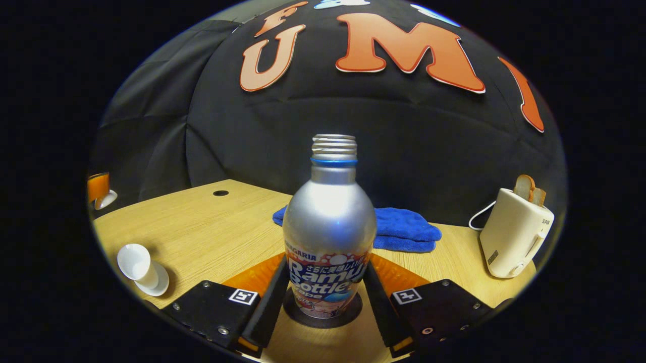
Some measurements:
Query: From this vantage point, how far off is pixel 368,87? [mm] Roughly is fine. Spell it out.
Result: two hundred sixty-nine millimetres
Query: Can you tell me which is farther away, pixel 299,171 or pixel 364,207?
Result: pixel 299,171
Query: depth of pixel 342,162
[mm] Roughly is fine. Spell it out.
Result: eighty-two millimetres
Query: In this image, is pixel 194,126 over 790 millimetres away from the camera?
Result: no
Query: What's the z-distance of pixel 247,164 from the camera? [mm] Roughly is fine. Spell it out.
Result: four hundred eighty-two millimetres
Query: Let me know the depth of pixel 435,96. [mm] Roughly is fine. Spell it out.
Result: two hundred eighteen millimetres
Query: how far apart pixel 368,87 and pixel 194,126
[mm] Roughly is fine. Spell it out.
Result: six hundred thirty-seven millimetres
